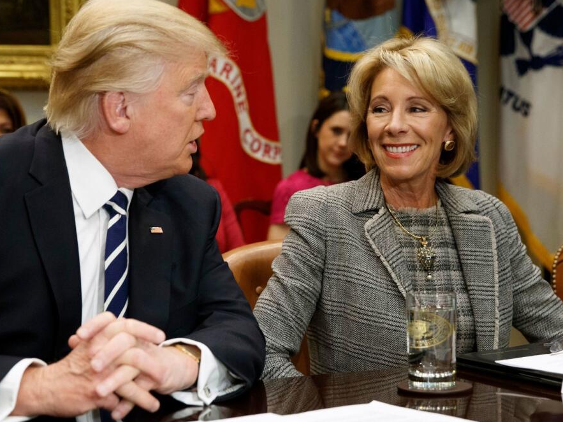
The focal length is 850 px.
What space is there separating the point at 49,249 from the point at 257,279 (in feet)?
2.49

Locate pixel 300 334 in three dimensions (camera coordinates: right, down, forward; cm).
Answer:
(5, 29, 201)

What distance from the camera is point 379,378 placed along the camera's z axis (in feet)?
5.10

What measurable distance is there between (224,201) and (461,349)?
2237mm

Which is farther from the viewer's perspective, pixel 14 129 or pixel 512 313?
pixel 14 129

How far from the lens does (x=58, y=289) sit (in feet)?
4.90

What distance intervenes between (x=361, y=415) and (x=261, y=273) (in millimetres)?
946

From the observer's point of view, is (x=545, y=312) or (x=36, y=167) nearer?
(x=36, y=167)

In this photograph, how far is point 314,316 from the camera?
7.08 ft

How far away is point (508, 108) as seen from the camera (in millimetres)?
4963

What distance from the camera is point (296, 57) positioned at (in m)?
4.89

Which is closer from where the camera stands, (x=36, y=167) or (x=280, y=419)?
(x=280, y=419)

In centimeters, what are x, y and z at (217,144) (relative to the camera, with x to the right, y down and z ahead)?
(-33, -35, 442)

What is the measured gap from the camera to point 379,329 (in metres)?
2.05

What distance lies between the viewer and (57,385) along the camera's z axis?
4.24 feet

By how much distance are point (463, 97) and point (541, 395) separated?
1.05 meters

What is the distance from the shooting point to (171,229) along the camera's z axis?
170cm

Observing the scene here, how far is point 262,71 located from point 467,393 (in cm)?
327

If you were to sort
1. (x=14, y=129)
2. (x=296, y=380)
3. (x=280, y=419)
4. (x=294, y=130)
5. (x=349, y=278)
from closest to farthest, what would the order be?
(x=280, y=419), (x=296, y=380), (x=349, y=278), (x=14, y=129), (x=294, y=130)

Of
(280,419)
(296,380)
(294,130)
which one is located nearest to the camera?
(280,419)

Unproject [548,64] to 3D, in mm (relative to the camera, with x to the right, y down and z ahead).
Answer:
(1495, -821, 4813)

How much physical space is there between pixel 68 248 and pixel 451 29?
139 inches

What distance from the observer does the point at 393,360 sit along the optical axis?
6.70 feet
